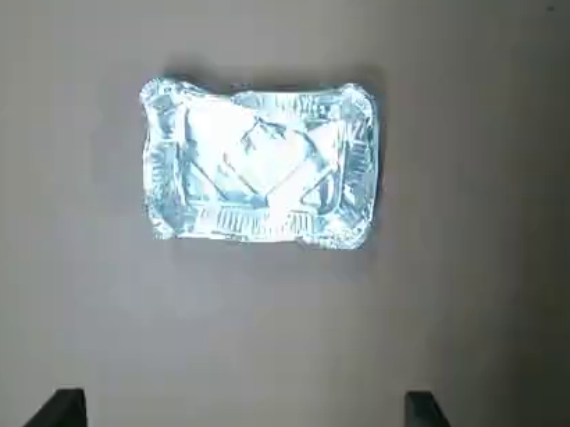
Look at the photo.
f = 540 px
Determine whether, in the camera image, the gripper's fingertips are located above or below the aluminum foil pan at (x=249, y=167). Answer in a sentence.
The gripper's fingertips appear below the aluminum foil pan at (x=249, y=167) in the camera image.

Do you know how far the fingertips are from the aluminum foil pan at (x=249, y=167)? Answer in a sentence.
Distance from the claw tips to the aluminum foil pan at (x=249, y=167) is estimated at 0.407 m.

